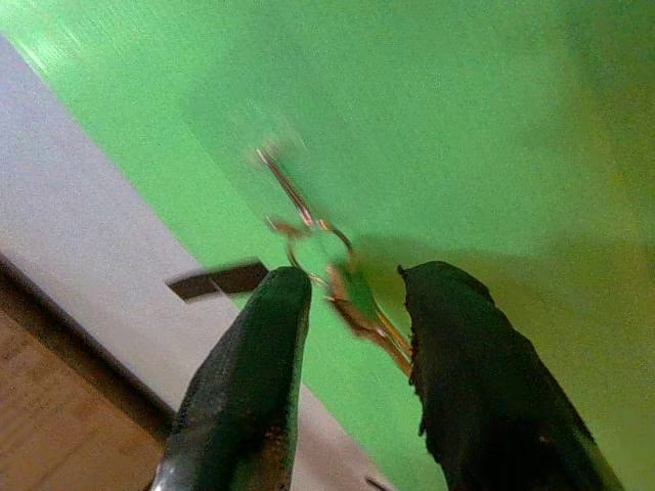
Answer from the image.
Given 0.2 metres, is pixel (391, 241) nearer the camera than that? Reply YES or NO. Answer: YES
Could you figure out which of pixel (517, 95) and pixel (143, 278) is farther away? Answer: Pixel (143, 278)
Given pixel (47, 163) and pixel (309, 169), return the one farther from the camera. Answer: Pixel (47, 163)
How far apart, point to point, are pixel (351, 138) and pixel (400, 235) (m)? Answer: 0.028 metres
